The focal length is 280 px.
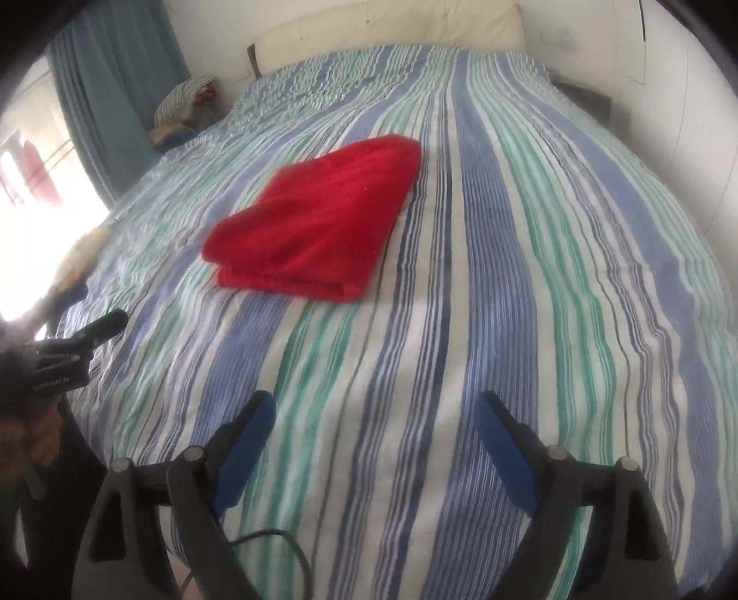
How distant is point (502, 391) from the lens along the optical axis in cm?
16.4

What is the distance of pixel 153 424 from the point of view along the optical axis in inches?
7.76

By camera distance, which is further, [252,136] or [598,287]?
[252,136]

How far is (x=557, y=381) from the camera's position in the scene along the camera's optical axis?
157 mm

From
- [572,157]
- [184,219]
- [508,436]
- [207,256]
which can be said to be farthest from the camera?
[184,219]

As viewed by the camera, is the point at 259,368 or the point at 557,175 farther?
the point at 557,175

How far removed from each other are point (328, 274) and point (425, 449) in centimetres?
14.8

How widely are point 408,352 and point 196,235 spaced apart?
0.381 metres

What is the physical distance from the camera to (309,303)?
239 mm

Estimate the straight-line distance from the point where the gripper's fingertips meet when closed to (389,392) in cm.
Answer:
5.6

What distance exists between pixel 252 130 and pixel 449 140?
721 millimetres

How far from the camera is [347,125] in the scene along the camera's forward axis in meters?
0.496

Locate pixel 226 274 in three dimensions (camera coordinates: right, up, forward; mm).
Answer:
(-149, 43, 262)

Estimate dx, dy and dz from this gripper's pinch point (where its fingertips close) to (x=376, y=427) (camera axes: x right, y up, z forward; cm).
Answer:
(0.1, -3.3, 4.2)

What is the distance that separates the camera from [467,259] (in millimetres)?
233

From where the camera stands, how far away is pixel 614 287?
18.3cm

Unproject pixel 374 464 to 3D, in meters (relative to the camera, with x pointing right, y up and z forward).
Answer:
(0.001, -0.090, 0.159)

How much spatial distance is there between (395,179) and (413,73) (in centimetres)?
105.7

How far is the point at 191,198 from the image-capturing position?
481 millimetres

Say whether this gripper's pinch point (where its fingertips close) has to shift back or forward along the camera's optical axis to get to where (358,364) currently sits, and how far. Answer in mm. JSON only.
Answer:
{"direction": "forward", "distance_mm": 69}

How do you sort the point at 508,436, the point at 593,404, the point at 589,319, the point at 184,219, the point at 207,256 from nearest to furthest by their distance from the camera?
the point at 508,436 → the point at 593,404 → the point at 589,319 → the point at 207,256 → the point at 184,219

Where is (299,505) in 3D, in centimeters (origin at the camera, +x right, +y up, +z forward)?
(-4.8, -12.2, 15.2)

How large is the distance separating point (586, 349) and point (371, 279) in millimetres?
181

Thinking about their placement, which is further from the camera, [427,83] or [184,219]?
[427,83]

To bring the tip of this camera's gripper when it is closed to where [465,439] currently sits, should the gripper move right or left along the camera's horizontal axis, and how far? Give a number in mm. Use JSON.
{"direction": "right", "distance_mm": 54}

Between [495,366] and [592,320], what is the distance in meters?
0.095

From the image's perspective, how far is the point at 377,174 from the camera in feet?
0.944
